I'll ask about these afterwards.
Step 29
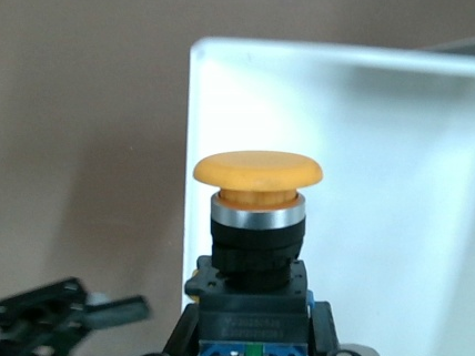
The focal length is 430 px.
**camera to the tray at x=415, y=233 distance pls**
27.6 cm

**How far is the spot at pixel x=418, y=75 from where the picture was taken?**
24.2 cm

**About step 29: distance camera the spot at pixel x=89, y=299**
33.7 cm

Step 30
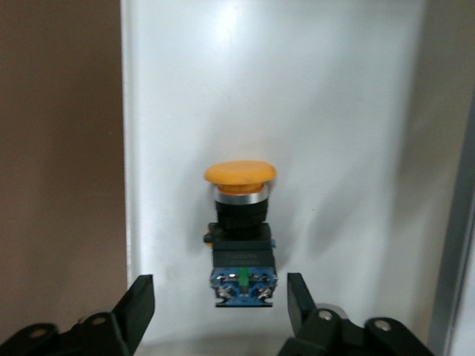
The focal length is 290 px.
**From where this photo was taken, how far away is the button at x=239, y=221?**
23.6 cm

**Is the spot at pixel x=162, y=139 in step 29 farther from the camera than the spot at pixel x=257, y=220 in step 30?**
yes

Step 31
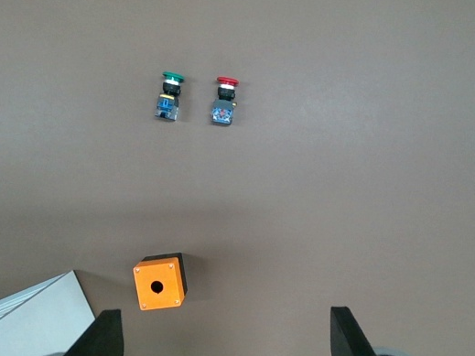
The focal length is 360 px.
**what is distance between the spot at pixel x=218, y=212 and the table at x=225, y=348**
27.0 cm

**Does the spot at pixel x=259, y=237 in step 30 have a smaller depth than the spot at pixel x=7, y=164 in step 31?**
yes

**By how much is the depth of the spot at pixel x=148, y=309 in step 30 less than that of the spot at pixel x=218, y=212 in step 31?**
51.0 cm

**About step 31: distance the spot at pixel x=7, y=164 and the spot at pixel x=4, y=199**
6.8 cm

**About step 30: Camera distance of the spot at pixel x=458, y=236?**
22.2 cm

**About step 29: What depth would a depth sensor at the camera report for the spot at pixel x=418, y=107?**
24.8 cm

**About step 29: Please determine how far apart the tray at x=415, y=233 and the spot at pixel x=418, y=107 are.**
8.5 cm

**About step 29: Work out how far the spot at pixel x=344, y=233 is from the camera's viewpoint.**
28.9 cm

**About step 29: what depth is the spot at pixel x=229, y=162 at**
13.6 cm

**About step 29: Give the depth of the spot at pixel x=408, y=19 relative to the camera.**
40.0 cm

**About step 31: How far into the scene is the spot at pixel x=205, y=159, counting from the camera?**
64.9 cm

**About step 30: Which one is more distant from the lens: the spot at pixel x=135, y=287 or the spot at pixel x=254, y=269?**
the spot at pixel x=254, y=269

